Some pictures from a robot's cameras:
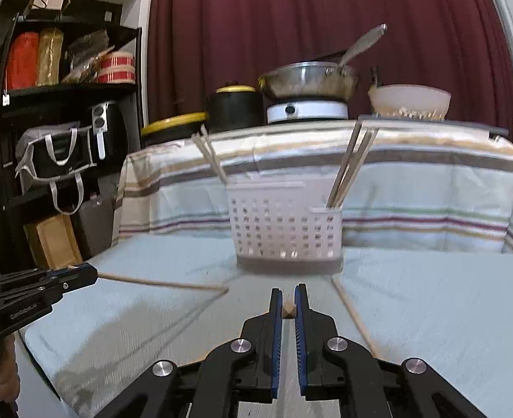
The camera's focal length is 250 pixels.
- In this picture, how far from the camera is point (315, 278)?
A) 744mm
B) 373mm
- B) 373mm
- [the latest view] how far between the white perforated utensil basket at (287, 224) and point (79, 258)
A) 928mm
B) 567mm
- A) 928mm
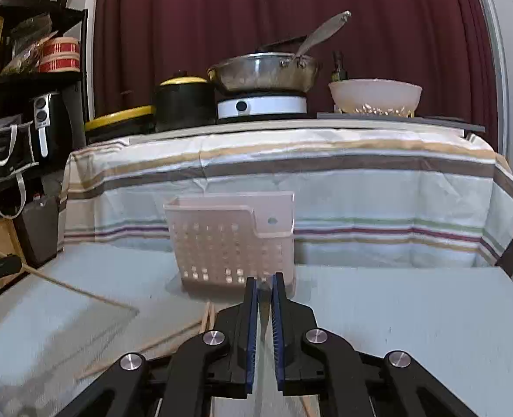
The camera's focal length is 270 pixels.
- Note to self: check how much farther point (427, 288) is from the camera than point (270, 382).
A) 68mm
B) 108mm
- B) 108mm
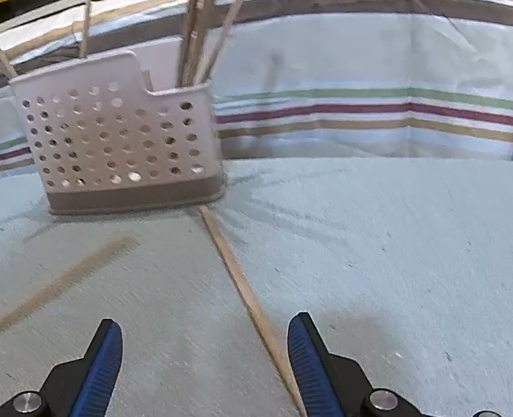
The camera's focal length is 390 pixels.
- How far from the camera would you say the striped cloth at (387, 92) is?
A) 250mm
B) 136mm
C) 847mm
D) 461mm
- D) 461mm
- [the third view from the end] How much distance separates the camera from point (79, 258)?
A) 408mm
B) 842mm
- B) 842mm
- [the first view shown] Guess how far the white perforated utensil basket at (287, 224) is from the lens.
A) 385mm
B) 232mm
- A) 385mm
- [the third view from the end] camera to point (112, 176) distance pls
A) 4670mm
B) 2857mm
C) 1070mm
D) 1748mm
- C) 1070mm
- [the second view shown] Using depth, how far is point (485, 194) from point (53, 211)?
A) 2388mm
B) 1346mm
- B) 1346mm
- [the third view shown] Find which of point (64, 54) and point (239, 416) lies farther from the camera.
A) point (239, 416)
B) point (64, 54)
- B) point (64, 54)
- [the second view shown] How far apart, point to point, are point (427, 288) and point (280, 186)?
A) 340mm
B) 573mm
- A) 340mm
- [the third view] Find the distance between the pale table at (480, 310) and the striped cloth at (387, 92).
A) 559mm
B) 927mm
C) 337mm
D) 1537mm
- C) 337mm
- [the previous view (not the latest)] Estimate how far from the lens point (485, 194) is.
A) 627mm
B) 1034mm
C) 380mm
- C) 380mm
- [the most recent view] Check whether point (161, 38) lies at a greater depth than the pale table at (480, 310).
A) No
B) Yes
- B) Yes
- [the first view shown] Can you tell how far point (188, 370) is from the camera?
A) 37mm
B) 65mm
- B) 65mm
